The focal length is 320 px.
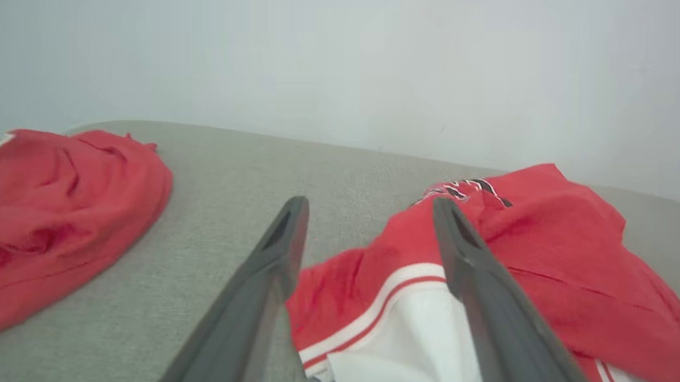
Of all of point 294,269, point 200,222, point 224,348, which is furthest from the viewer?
point 200,222

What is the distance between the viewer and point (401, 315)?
0.178m

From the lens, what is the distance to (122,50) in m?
0.566

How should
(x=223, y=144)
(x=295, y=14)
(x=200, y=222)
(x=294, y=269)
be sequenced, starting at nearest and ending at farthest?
1. (x=294, y=269)
2. (x=200, y=222)
3. (x=223, y=144)
4. (x=295, y=14)

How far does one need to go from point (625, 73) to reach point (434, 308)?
754mm

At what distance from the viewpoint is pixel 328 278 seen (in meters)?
0.220

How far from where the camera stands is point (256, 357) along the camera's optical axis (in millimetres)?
68

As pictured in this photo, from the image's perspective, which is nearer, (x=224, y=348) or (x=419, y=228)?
(x=224, y=348)

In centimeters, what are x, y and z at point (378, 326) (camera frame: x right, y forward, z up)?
(2.4, 19.0, -8.3)

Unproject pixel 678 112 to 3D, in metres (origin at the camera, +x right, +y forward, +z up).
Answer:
(0.773, 0.639, 0.182)

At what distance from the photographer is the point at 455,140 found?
0.665 m

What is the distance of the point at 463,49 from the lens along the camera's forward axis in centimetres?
57.5

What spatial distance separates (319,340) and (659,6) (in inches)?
33.10

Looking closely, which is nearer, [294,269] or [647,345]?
[294,269]

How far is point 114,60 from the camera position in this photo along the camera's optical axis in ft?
1.885

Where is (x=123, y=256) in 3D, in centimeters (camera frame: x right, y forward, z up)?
(-16.0, 23.6, -4.9)

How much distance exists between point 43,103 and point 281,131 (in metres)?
0.452

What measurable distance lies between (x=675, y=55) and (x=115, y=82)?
1.115 metres

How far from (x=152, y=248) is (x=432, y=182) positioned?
309mm

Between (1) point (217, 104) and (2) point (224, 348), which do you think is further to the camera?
(1) point (217, 104)

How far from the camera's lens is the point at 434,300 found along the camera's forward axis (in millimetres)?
175

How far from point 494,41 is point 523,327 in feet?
2.120

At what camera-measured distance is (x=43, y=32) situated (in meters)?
0.547
